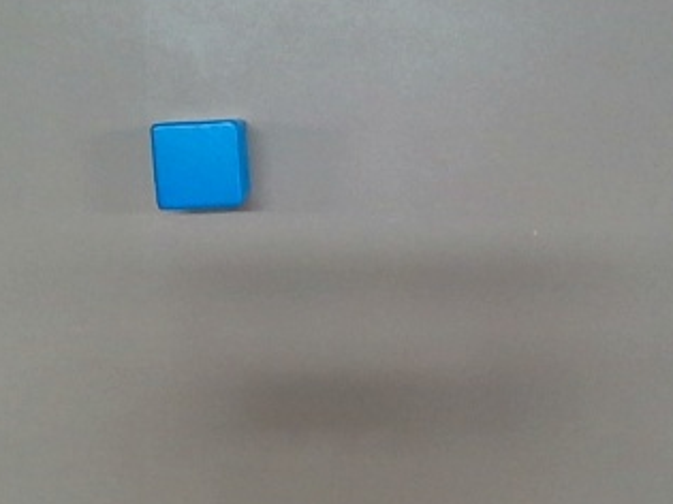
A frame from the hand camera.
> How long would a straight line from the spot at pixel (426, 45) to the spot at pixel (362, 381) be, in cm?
21.9 cm
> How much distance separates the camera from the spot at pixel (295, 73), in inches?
20.3 in
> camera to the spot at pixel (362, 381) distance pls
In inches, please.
21.6 in
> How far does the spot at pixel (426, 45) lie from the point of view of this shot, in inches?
20.2 in
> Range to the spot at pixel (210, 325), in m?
0.544 m
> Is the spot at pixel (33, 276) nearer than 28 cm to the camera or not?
no
